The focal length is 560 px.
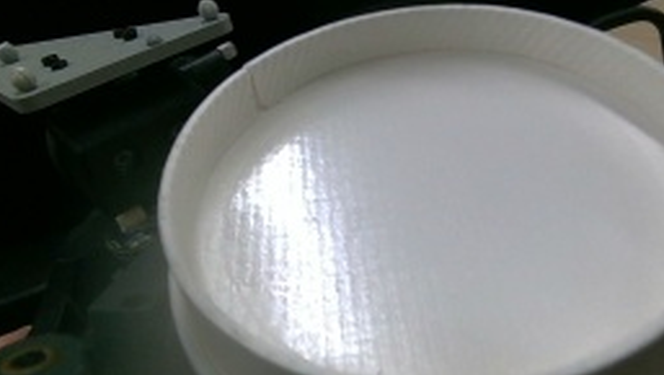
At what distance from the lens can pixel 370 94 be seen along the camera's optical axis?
3.79 inches

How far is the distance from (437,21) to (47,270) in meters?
0.347

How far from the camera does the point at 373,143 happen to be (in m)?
0.088

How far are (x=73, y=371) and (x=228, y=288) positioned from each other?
0.020 metres

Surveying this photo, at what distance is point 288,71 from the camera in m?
0.097

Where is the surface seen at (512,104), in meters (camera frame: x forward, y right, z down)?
(0.090, 0.030, -0.014)

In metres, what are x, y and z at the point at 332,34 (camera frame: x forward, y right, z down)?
(0.098, 0.000, -0.026)

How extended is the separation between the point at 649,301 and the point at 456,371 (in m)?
0.026

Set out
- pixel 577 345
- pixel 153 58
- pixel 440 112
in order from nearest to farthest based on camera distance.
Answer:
pixel 577 345 → pixel 440 112 → pixel 153 58

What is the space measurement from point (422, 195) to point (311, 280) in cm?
2.0

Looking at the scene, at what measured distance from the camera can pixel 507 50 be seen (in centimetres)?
9.7

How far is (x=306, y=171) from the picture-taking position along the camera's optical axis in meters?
0.086

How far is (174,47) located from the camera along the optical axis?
0.562 feet

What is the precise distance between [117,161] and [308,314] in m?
0.119

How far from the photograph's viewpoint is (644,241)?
0.229 feet

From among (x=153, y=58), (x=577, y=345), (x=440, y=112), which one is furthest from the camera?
(x=153, y=58)

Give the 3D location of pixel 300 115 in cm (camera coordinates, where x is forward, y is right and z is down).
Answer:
(9.5, -0.5, -1.2)

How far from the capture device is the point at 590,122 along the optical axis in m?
0.085

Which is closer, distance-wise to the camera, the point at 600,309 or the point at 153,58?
the point at 600,309

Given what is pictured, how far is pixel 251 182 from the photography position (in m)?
0.086

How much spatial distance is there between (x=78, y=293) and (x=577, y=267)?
5.56 inches

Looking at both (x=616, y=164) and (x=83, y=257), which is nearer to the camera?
(x=616, y=164)

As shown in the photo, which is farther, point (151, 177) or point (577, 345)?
point (151, 177)
